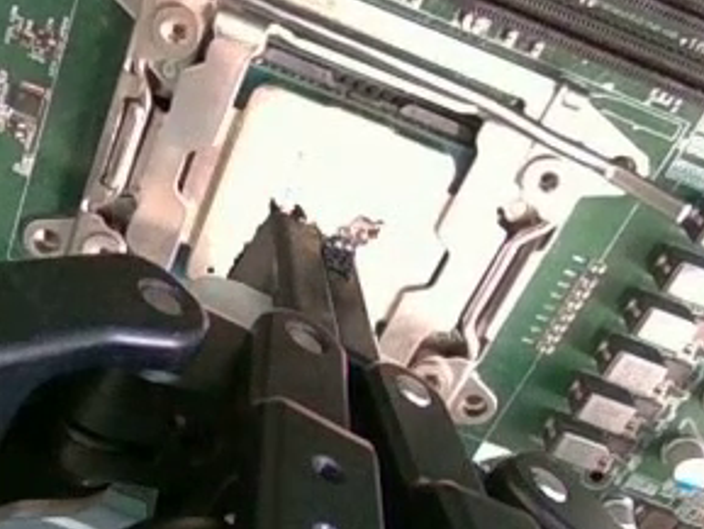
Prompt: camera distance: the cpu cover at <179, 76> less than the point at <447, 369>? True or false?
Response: True

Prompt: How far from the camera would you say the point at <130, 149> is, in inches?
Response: ~6.8 inches

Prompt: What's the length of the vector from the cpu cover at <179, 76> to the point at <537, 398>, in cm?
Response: ~9.7 centimetres

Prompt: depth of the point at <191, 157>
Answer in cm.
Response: ~17.4 centimetres

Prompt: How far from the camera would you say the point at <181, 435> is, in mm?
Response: ~110 millimetres

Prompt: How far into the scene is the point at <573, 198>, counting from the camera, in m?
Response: ~0.179 metres

